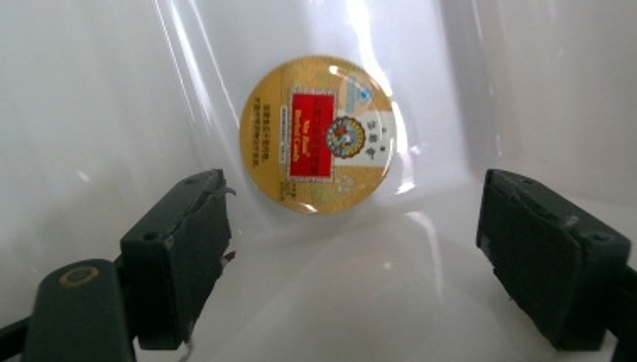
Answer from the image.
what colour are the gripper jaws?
The jaws are black.
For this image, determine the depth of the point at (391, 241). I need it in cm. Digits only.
19.0
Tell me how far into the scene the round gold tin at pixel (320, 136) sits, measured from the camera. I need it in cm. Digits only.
15.6
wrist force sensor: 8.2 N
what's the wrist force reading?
8.2 N
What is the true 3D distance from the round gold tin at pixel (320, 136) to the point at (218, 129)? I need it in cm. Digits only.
5.7
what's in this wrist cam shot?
A round gold tin with a red label panel lies in a shiny white container, with two gripper jaws in view at the sides.
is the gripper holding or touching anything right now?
No, the jaws are open and not holding anything.
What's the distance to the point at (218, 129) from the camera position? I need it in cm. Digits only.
18.2
